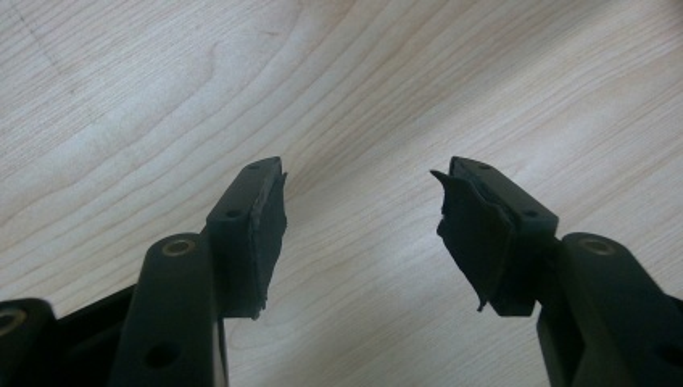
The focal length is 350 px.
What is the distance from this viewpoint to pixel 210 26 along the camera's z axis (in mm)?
172

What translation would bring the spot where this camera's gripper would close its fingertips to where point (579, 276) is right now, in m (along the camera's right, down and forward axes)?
(0.039, 0.020, -0.043)

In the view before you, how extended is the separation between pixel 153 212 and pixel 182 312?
0.439ft

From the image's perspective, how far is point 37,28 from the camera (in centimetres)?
16.9

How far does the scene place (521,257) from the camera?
0.079 metres

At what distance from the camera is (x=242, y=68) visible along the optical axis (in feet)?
0.567

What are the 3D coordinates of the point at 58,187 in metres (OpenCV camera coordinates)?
(-0.140, -0.003, 0.172)

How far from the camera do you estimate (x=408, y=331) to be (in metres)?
0.180

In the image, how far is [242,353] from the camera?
0.178 metres

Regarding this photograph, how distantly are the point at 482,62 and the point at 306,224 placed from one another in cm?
12.1

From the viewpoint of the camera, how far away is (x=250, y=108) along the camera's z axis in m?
0.174

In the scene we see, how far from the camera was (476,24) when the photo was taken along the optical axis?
17.6 cm

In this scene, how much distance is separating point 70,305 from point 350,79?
180 millimetres

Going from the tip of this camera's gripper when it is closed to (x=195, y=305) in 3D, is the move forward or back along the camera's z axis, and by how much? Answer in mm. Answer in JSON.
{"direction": "back", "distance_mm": 48}

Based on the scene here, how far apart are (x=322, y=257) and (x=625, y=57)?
18.7 cm

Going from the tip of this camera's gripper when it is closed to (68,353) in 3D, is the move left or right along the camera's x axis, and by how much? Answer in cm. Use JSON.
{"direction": "left", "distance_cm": 5.4}

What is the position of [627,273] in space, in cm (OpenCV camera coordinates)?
(5.3, 1.5, 6.5)

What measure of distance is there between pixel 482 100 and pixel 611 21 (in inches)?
3.09

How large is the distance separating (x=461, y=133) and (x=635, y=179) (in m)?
0.096

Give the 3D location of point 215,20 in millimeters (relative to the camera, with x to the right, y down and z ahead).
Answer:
(-63, -86, 172)

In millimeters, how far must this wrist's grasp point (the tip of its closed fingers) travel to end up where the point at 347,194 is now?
69

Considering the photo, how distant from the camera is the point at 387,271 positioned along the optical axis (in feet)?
0.587
